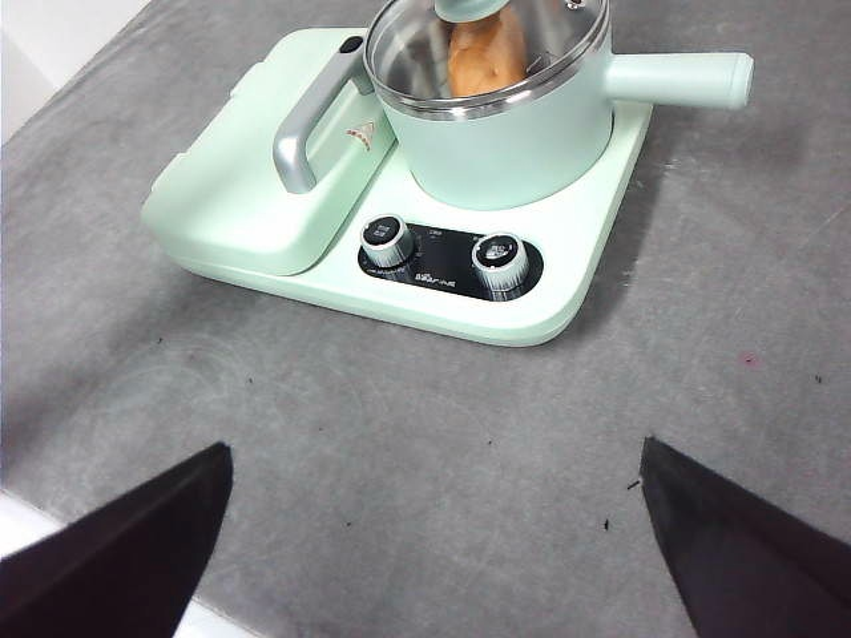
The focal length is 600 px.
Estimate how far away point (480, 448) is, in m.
0.379
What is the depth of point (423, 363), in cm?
42.6
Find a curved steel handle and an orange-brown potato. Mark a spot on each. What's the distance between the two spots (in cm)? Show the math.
Curved steel handle: at (343, 67), depth ≈ 43.8 cm
Orange-brown potato: at (488, 45), depth ≈ 38.1 cm
Offset across the image ≈ 10.1 cm
Depth offset = 43.8 - 38.1 = 5.7 cm
Straight-line distance = √(offset across the image² + depth offset²) = √(10.1² + 5.7²) = 11.6 cm
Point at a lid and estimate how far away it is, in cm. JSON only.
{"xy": [412, 52], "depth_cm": 41.6}
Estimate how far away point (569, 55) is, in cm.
34.1
